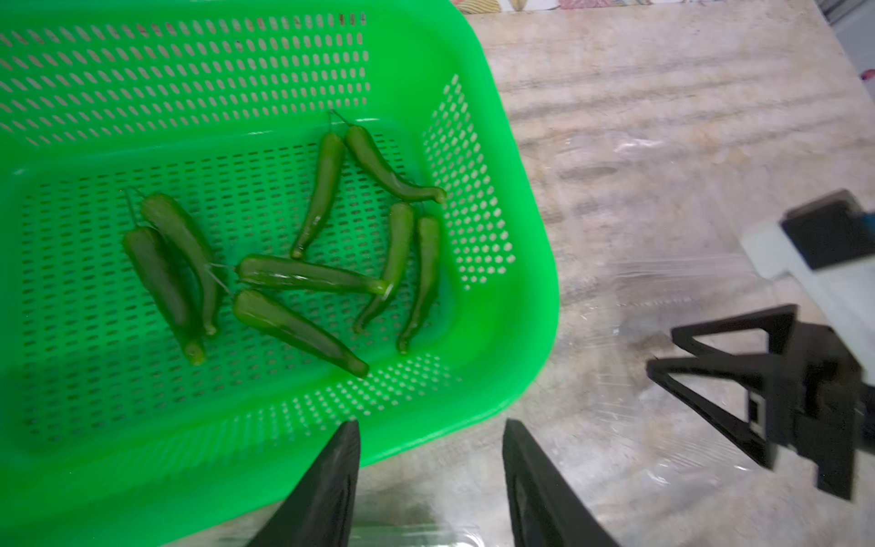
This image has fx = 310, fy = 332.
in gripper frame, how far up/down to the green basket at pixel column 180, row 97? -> Up 0.090 m
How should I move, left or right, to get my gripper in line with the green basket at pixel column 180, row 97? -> Left
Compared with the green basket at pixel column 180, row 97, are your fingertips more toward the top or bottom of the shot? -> Bottom
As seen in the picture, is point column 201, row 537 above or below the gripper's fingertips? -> Below
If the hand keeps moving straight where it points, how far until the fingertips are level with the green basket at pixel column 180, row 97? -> 0.182 m
